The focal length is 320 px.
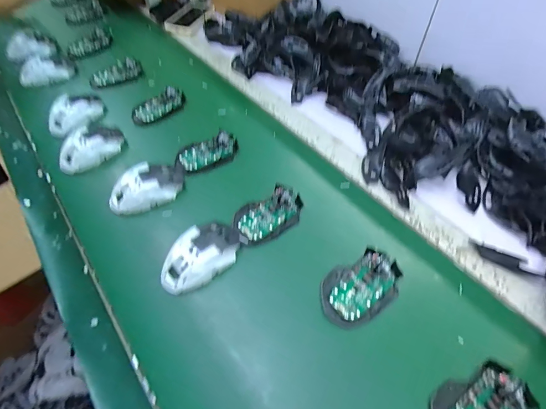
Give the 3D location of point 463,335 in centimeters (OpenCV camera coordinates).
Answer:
(23.5, 16.2, 39.2)

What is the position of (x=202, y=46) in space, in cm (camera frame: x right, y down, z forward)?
(-18.0, -40.4, 81.2)

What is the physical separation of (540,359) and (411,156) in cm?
32.4

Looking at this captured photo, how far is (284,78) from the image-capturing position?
71.1 cm

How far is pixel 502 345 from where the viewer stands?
1.247 ft

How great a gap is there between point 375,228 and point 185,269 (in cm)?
28.1

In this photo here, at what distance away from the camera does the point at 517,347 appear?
1.238ft

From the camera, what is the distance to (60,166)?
1.795 ft

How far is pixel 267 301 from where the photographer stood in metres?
0.409

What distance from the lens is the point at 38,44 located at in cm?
81.0

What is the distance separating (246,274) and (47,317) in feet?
2.054

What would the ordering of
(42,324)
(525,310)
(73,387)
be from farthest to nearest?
(42,324) → (73,387) → (525,310)

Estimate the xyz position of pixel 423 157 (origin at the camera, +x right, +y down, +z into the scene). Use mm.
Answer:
(250, -78, 529)

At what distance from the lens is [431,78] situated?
587mm

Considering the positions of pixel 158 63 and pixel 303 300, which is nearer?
pixel 303 300

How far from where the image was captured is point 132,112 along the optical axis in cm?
63.7

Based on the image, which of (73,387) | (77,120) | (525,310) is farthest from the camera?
(73,387)

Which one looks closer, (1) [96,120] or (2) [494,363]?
(2) [494,363]

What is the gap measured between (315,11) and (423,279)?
689 mm

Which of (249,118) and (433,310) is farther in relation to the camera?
(249,118)

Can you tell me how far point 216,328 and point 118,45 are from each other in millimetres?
769

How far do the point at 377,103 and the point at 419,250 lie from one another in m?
0.321

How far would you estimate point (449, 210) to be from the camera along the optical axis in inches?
19.68
